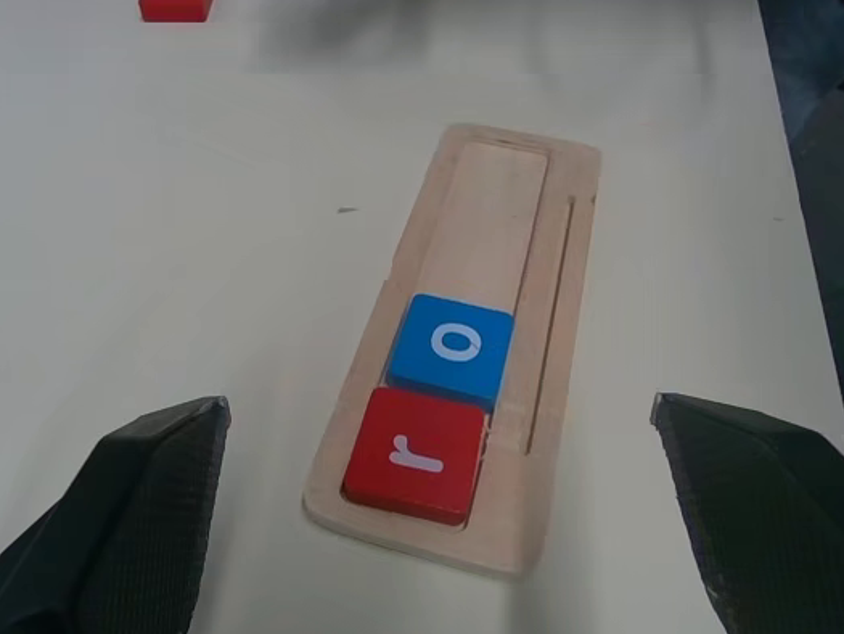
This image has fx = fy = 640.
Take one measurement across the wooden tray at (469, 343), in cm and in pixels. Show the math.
Real size ≈ 5.4 cm
Edges: (370, 318), (569, 368)
Size in pixels = sqrt((569 - 370)^2 + (368 - 318)^2) = 205 px
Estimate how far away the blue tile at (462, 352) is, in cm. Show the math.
Real size ≈ 2.8 cm
Edges: (399, 334), (504, 364)
Size in pixels = sqrt((504 - 399)^2 + (364 - 334)^2) = 109 px
Depth = focal length * real size / size in pixels = 640 * 2.8 / 109 = 16.4 cm
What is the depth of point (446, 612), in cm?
13.4
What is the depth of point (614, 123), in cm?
24.1
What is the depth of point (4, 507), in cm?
14.6
